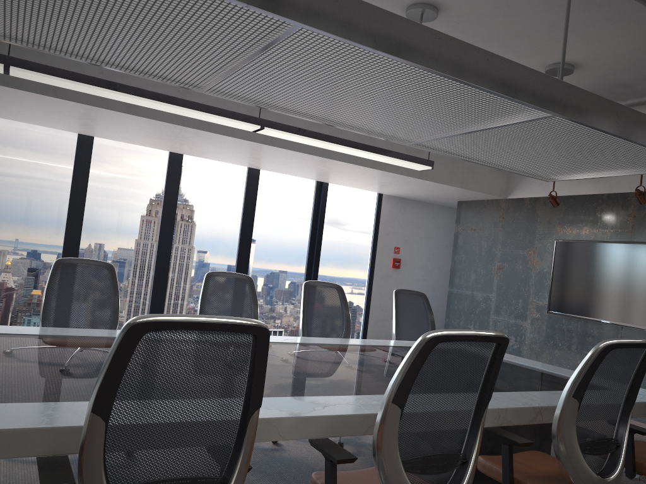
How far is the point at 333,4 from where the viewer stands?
237 centimetres

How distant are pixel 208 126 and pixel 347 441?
344 centimetres

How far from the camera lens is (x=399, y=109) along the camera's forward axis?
3.44 meters

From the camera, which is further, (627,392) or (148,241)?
(148,241)

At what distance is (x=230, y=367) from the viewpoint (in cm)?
159

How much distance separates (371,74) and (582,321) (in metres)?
5.22

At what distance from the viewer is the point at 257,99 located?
358cm

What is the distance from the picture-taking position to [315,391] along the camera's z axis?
2.52 metres

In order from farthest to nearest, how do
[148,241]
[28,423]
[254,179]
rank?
[254,179]
[148,241]
[28,423]

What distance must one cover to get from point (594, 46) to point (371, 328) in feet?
18.7

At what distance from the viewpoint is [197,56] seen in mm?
2895

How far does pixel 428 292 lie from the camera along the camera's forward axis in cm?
977

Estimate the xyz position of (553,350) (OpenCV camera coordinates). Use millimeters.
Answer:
(2922, 1371, 7089)

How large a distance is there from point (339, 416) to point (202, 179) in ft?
20.1

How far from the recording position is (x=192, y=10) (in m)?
2.34

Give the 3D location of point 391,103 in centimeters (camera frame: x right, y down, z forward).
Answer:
(41, -82, 332)

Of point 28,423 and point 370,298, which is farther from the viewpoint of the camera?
point 370,298

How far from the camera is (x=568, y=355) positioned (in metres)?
6.91

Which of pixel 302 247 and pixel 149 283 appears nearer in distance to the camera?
pixel 149 283

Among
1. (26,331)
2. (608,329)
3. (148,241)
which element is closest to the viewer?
(26,331)

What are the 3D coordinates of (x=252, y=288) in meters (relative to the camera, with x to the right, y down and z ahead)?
(-0.56, 0.38, 4.47)

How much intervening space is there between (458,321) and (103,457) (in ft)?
25.1

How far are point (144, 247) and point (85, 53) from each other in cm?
467
